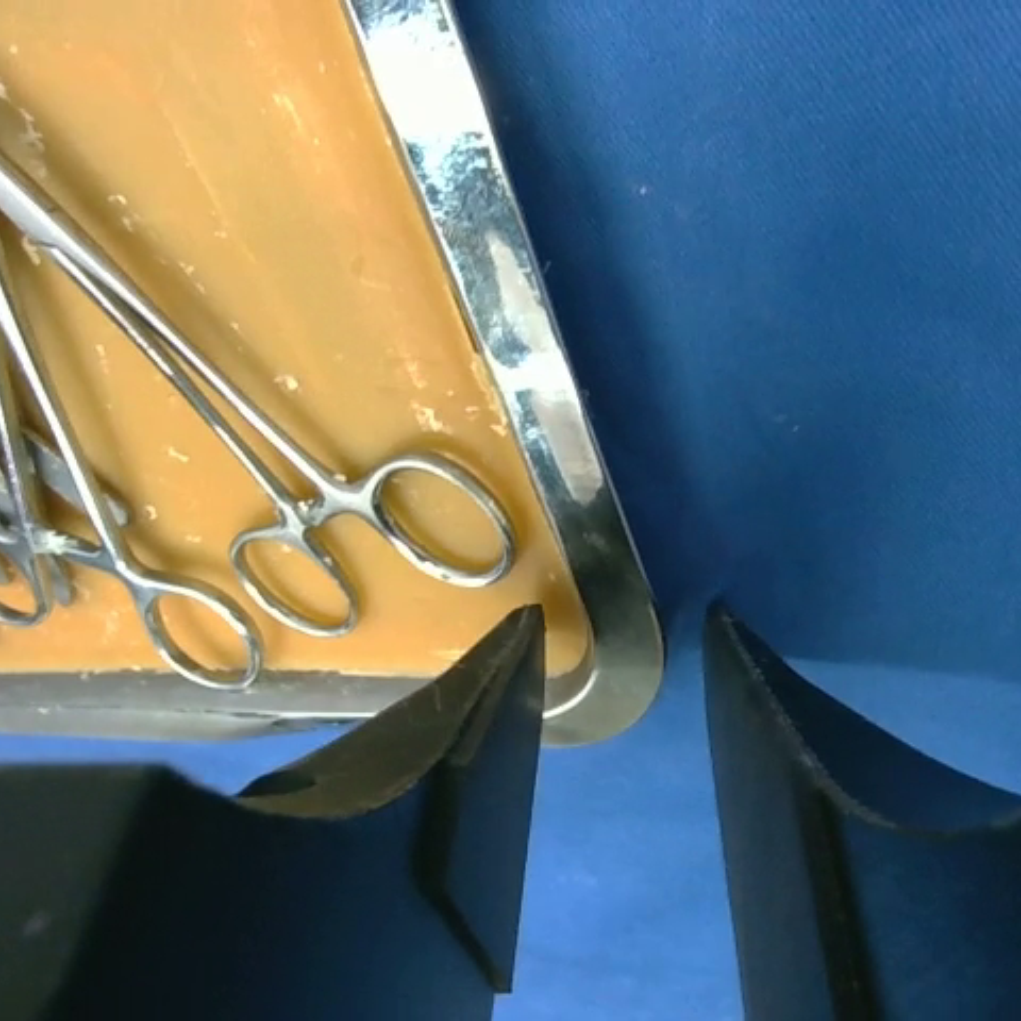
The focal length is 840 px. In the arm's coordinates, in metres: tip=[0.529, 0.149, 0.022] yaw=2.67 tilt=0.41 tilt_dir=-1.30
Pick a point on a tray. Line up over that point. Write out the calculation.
Tray: at (411, 52)
Spot straight below the gripper: (621, 624)
Gap right in the image ≈ -0.021 m
Gap up in the image ≈ 0.089 m
Image right, in the arm's axes = (cos(yaw), sin(yaw)) = (cos(2.67), sin(2.67)) = (-0.891, 0.454)
Image up, in the arm's axes = (-sin(yaw), cos(yaw)) = (-0.454, -0.891)
Move = gap right · image right + gap up · image up = -0.021 · (-0.891, 0.454) + 0.089 · (-0.454, -0.891) = (-0.022, -0.089) m
Goal = tip + move = (0.529, 0.149) + (-0.022, -0.089) = (0.507, 0.060) m
Distance to move = √((-0.022)² + (-0.089)²) = 0.092 m
Lined up to begin with (within 0.02 m)? 0.092 ≥ 0.02, so no
